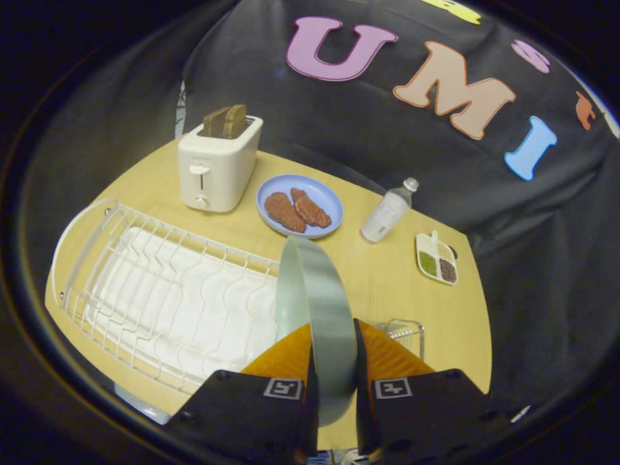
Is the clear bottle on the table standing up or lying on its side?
Standing upright

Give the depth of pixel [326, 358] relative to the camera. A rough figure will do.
9 cm

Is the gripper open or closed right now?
The gripper is closed on a pale dish held between its fingers.

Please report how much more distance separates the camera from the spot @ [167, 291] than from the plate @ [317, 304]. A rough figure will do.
16 cm

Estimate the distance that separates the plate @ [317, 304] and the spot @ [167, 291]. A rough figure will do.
28 cm

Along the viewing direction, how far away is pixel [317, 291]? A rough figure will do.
12 cm

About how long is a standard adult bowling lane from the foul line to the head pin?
About 18 metres (60 feet)

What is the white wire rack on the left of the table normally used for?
It is normally used for holding washed dishes while they dry.

